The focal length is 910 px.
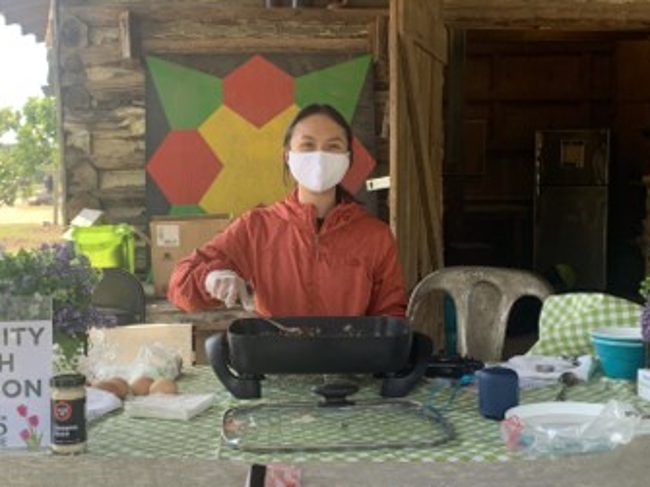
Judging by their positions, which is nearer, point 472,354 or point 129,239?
point 472,354

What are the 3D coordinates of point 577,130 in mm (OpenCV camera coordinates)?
(2685, -1197, 9575)

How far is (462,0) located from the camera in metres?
6.25

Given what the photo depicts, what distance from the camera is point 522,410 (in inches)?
85.5

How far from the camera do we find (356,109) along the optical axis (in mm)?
6170

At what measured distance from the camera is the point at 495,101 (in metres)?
10.4

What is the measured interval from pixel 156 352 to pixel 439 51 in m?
3.61

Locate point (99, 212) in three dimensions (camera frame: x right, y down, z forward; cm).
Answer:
(-149, -21, 607)

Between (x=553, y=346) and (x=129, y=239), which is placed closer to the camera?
(x=553, y=346)

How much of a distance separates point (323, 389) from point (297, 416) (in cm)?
12

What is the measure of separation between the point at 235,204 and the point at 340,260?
9.78 feet

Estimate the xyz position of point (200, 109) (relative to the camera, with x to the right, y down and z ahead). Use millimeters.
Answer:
(-832, -900, 6142)

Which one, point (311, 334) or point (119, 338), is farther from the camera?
point (119, 338)

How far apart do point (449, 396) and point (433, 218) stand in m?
3.44

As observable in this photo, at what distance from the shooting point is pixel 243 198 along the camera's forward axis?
245 inches

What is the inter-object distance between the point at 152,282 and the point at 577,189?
5.25 m

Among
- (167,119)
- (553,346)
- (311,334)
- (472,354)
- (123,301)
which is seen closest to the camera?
(311,334)

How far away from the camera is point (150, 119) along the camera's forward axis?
6.11 meters

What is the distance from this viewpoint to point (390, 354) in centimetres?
225

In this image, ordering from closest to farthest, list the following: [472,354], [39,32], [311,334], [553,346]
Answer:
[311,334], [553,346], [472,354], [39,32]

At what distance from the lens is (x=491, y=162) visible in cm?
1049

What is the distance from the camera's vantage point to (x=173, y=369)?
268 centimetres

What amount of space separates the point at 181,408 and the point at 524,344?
224 inches
